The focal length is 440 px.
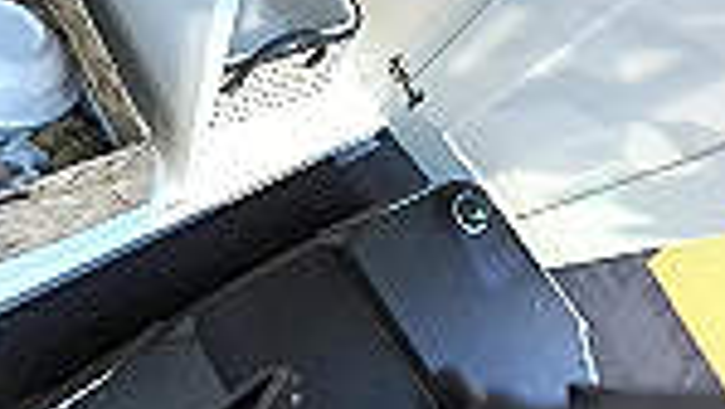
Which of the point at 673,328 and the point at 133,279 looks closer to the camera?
the point at 133,279

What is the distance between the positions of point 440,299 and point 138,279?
1.491 feet

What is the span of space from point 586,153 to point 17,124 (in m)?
0.741

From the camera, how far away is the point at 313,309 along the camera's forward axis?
52.6 cm

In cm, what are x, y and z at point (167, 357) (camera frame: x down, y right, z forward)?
(14.8, -18.7, 41.1)

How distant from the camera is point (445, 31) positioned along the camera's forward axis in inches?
25.97

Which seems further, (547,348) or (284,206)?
(284,206)

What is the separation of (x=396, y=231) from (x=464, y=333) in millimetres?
150

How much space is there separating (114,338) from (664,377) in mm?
1244

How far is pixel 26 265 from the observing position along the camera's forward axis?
53.5cm

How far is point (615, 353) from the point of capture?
107.4 centimetres

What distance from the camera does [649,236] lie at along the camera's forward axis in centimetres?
61.6

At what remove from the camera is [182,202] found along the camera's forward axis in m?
0.652

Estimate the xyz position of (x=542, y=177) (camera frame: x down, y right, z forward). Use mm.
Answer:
(-42, 279, 691)

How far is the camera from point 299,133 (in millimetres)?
776

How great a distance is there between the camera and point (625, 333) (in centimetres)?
111.0

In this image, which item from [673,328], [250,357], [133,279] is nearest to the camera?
[250,357]
